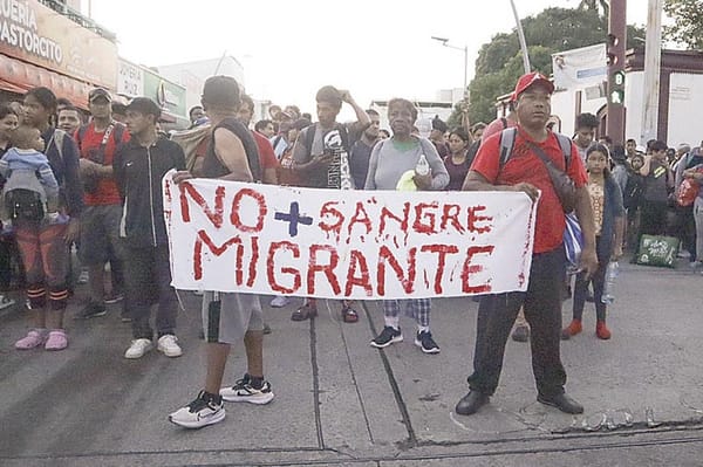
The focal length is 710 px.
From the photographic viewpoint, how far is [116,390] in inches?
170

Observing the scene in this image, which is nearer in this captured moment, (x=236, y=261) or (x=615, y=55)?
(x=236, y=261)

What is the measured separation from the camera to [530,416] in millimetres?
3963

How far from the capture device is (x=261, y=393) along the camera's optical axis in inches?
162

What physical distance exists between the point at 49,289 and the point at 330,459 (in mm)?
2736

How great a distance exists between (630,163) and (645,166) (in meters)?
0.60

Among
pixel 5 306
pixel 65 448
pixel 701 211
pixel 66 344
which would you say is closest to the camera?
pixel 65 448

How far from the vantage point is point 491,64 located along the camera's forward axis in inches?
2007

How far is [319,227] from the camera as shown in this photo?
4.05 meters

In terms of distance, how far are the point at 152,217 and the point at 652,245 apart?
7.04 m

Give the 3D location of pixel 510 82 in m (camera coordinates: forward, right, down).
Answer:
(41.34, 9.22, -8.78)

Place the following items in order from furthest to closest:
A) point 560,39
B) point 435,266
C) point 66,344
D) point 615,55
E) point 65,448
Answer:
point 560,39
point 615,55
point 66,344
point 435,266
point 65,448

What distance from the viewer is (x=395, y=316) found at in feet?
17.1

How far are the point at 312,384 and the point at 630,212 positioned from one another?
7.50 m

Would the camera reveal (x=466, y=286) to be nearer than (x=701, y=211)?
Yes

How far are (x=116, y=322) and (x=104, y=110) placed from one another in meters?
1.74

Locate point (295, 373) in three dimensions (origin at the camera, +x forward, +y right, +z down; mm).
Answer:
(4629, -362, 915)

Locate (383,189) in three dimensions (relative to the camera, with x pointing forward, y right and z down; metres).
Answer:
(5.16, 0.23, -0.32)

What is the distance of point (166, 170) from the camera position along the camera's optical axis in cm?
490

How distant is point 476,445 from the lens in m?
3.61

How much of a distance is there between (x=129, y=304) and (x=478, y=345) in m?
2.55

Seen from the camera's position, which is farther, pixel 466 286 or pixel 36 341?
pixel 36 341

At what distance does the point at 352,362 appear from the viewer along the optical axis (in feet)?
16.0
